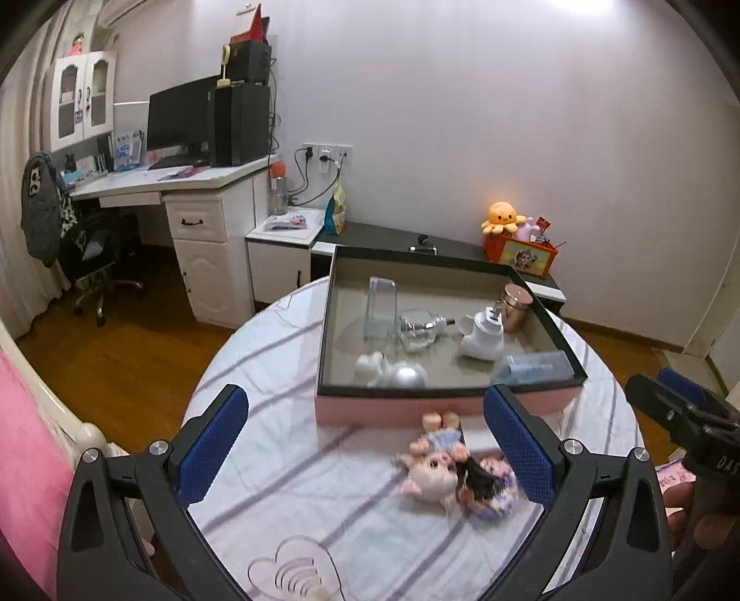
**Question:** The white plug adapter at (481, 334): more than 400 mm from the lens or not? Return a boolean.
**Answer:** False

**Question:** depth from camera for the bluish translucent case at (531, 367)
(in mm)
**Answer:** 236 mm

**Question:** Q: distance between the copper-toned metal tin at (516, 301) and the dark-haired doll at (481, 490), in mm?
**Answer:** 250 mm

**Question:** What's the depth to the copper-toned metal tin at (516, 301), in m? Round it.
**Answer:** 0.34 m

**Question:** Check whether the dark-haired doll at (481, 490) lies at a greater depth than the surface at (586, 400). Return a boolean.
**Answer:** False

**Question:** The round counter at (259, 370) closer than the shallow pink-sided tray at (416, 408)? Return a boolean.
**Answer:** False

